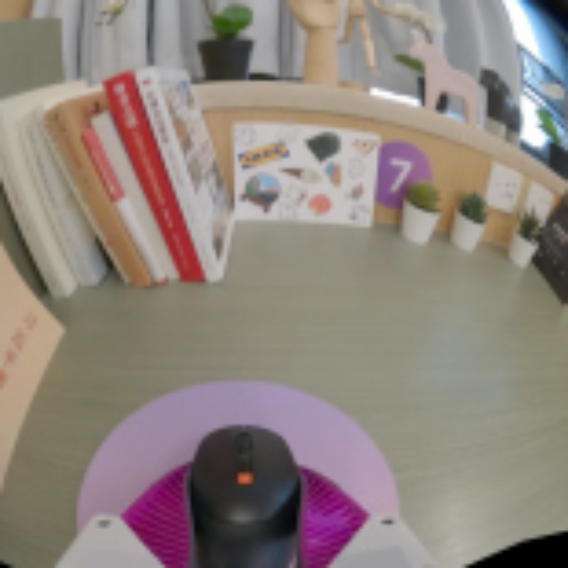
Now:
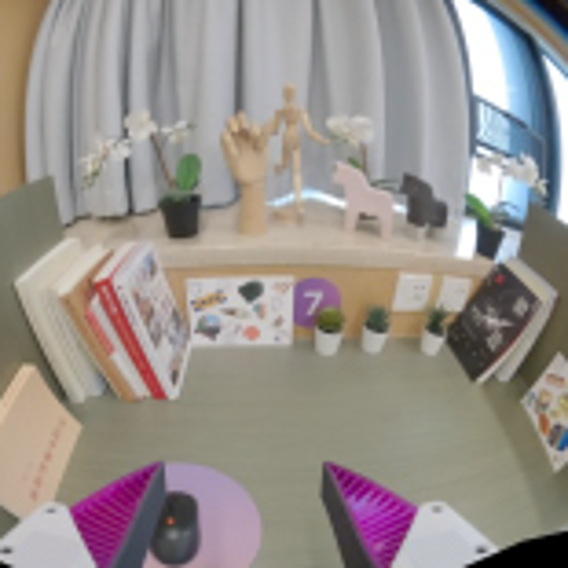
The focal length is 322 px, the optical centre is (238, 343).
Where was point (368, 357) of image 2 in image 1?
[462, 254]
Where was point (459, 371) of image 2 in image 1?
[549, 292]
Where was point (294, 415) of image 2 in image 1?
[403, 311]
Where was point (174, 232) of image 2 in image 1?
[214, 75]
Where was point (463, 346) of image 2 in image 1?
[550, 264]
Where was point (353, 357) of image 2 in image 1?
[446, 251]
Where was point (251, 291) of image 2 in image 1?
[322, 147]
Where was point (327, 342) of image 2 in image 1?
[420, 225]
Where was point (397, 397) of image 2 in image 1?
[508, 304]
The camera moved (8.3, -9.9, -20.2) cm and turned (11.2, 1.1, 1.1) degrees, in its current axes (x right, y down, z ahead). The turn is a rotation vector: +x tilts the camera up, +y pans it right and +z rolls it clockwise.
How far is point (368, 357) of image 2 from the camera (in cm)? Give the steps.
In image 1: (462, 254)
Lens distortion: too large to triangulate
Estimated depth ≈ 64.4 cm
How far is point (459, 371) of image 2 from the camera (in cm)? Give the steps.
In image 1: (549, 292)
Lens distortion: too large to triangulate
Estimated depth ≈ 58.8 cm
